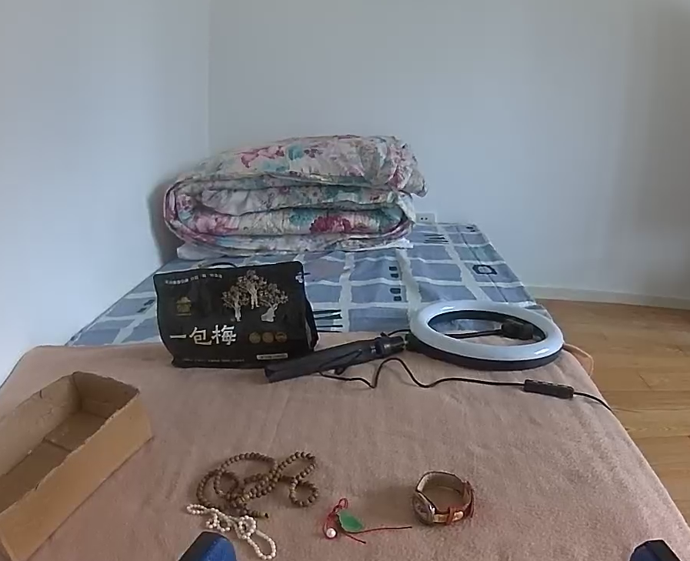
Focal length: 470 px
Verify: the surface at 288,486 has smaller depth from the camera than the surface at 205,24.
yes
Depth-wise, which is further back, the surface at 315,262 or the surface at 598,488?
the surface at 315,262
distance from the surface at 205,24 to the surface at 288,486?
1741 mm
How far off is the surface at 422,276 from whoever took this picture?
1106 mm
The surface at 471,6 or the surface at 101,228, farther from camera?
the surface at 471,6
